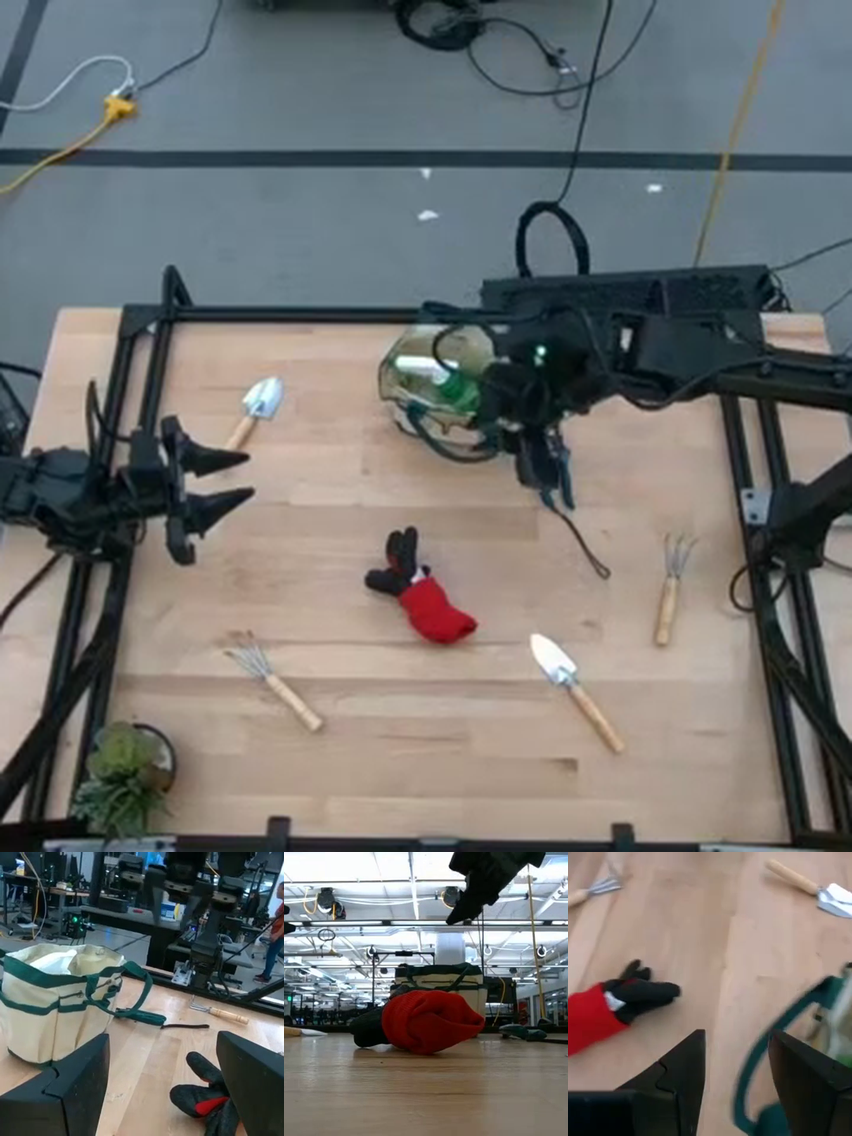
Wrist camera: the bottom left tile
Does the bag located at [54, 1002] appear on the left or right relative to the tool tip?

left

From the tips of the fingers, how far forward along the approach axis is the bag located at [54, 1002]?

approx. 19 centimetres

